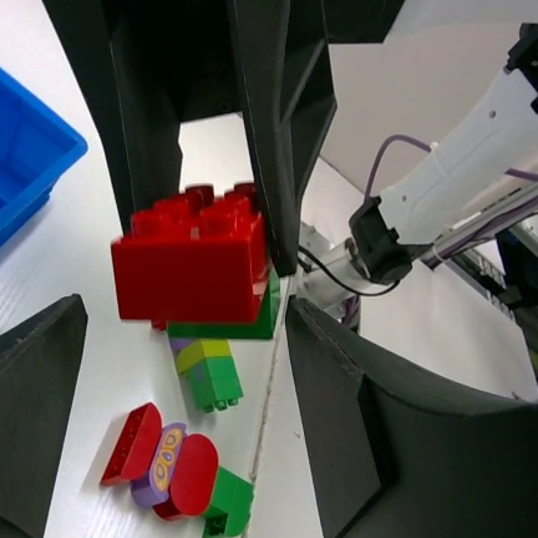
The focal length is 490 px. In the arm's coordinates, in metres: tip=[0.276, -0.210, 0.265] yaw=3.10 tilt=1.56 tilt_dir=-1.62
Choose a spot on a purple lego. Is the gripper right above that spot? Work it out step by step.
Purple lego: at (148, 491)
Going straight down, the gripper lands at: (183, 308)
Offset right in the picture ≈ 0.111 m (measured parallel to the ground, though from here the point appears left of the landing spot)
Offset up in the picture ≈ 0.011 m (measured parallel to the ground, though from here the point appears below the landing spot)
Picture right, in the arm's axes = (cos(yaw), sin(yaw)) = (cos(3.10), sin(3.10)) = (-0.999, 0.042)
Picture up, in the arm's axes = (-sin(yaw), cos(yaw)) = (-0.042, -0.999)
Move = offset right × picture right + offset up × picture up = 0.111 × (-0.999, 0.042) + 0.011 × (-0.042, -0.999) = (-0.111, -0.006) m
Goal = tip + move = (0.276, -0.210) + (-0.111, -0.006) = (0.165, -0.216) m
Length of the move = √((-0.111)² + (-0.006)²) = 0.111 m
Lined up (within 0.02 m)? 0.111 ≥ 0.02, so no
